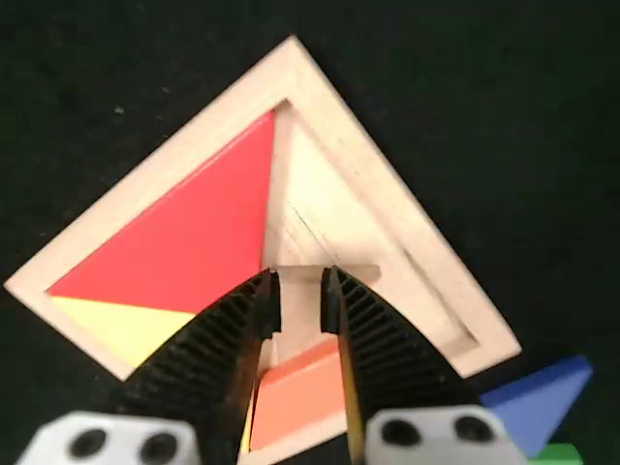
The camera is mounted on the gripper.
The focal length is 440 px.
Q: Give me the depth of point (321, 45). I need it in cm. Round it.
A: 12 centimeters
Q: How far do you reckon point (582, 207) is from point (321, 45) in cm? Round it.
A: 9 centimeters
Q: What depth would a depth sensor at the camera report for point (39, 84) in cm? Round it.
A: 12 centimeters
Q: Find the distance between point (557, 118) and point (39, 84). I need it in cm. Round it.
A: 15 centimeters
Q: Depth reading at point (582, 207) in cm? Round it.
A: 13 centimeters
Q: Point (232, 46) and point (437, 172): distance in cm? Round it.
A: 7 centimeters
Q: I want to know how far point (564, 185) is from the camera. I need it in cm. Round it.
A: 13 centimeters
